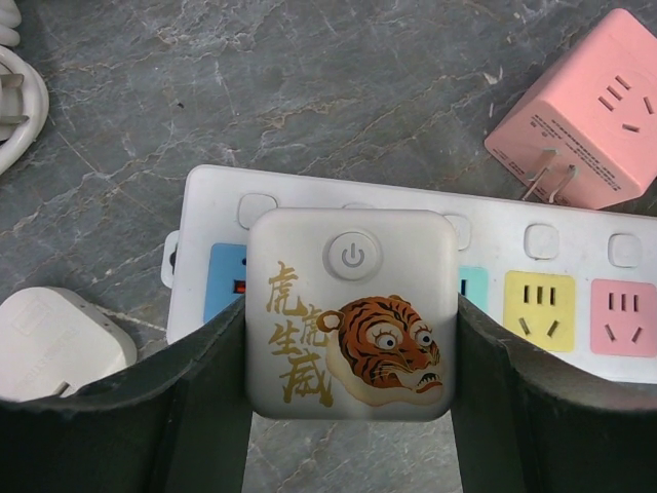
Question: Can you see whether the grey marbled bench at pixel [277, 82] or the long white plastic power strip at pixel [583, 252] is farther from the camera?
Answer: The grey marbled bench.

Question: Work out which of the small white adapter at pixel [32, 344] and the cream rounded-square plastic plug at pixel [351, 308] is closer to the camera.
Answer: The cream rounded-square plastic plug.

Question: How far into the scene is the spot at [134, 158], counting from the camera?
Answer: Approx. 21.5 cm.

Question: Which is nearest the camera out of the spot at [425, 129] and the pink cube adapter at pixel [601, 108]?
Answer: The pink cube adapter at pixel [601, 108].

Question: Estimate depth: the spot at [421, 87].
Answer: Approx. 23.0 cm.

